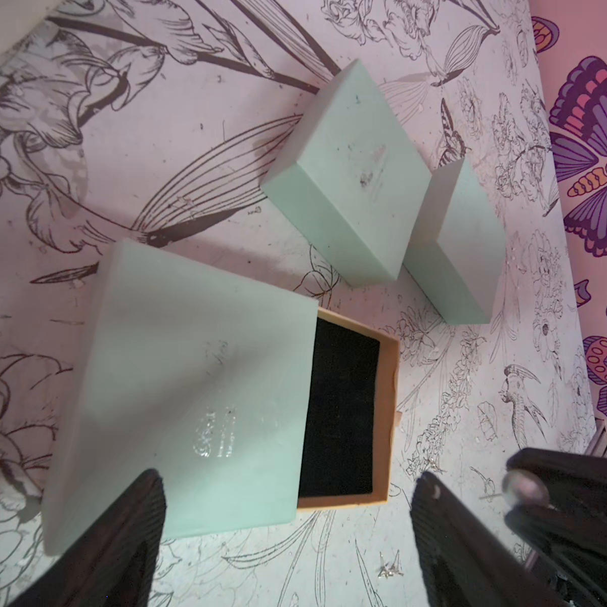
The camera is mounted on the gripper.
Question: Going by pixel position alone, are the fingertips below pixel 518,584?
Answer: No

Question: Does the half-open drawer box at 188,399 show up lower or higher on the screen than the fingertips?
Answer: Higher

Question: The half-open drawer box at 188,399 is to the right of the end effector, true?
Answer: No

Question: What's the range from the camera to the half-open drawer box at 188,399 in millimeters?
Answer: 123

